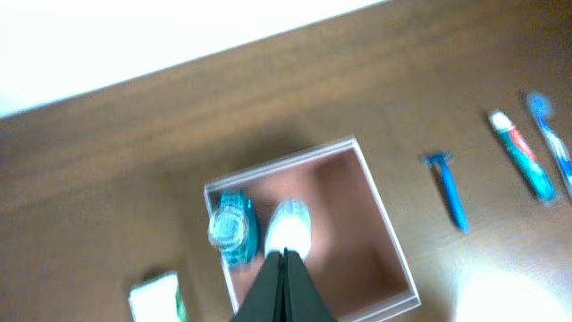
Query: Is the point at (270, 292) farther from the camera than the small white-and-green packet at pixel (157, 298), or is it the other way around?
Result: The small white-and-green packet at pixel (157, 298).
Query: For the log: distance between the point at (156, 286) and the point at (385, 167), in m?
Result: 0.360 meters.
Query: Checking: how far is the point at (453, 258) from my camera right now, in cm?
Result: 41.3 centimeters.
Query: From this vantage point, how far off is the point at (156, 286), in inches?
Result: 14.5 inches.
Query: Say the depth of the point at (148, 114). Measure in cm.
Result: 45.9 centimeters.
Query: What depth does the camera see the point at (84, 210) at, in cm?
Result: 42.0 centimeters.
